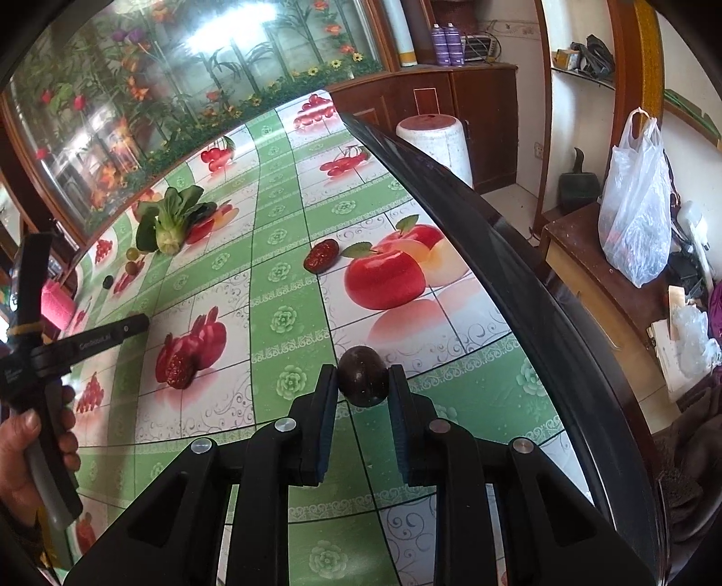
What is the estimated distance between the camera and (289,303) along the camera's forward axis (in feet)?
0.637

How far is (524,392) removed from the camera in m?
0.114

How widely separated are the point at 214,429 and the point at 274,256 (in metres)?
0.151

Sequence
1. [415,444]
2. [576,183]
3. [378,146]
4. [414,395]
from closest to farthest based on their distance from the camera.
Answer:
[415,444]
[414,395]
[378,146]
[576,183]

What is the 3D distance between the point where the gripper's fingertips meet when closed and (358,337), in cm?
3.6

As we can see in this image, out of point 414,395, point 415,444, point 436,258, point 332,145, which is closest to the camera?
point 415,444

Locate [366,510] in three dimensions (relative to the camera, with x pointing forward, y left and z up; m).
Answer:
(0.102, -0.004, -0.097)

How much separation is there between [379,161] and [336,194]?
0.069 metres

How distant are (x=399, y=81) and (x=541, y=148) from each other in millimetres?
764

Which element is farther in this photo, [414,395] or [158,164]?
[158,164]

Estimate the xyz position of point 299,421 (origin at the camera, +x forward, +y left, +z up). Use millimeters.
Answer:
(78, 18, -37)

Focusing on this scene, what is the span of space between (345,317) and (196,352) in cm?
12.5

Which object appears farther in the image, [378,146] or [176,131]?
[176,131]

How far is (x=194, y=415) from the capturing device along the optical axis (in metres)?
0.157

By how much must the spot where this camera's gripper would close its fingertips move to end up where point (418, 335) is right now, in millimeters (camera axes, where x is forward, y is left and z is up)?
(23, -33, 17)

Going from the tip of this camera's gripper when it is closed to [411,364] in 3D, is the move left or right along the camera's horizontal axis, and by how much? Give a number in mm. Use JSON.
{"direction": "right", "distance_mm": 27}

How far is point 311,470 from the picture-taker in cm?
5.9

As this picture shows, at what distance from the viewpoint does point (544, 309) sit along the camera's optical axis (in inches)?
5.17

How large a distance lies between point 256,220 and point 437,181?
19.7cm

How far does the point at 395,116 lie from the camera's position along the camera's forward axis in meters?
1.059

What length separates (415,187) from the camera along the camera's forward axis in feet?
0.761

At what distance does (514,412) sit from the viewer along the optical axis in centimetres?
11.0

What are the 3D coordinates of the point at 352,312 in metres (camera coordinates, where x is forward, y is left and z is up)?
(0.174, 0.004, -0.007)

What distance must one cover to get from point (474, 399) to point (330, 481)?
0.268 ft

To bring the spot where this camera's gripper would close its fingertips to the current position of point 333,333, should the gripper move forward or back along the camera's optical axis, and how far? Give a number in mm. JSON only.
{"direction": "forward", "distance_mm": 39}

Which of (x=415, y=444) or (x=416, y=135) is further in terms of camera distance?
(x=416, y=135)

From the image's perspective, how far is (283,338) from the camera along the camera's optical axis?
0.578 feet
